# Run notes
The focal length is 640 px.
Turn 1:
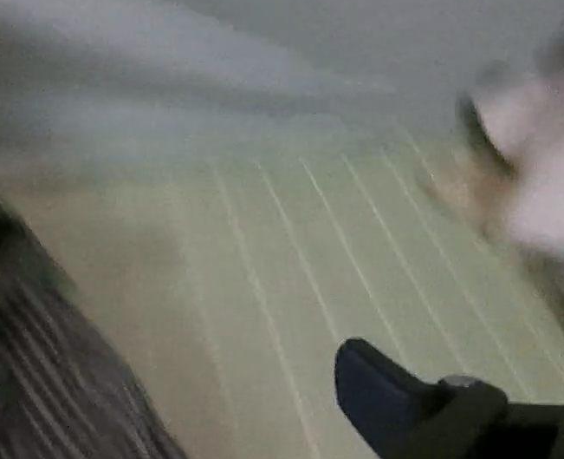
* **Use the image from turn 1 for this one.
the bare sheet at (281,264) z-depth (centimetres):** 45
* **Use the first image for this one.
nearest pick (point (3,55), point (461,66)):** point (3,55)
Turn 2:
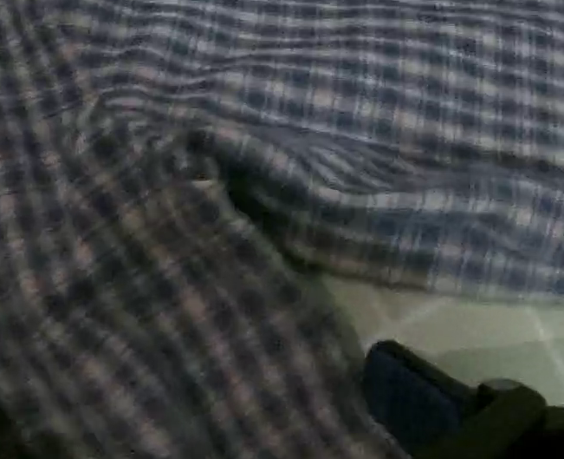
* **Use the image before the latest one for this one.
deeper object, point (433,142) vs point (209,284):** point (433,142)
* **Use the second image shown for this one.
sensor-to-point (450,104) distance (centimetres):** 19
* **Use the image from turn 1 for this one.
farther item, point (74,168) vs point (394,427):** point (74,168)
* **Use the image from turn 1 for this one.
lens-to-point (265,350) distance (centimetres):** 39
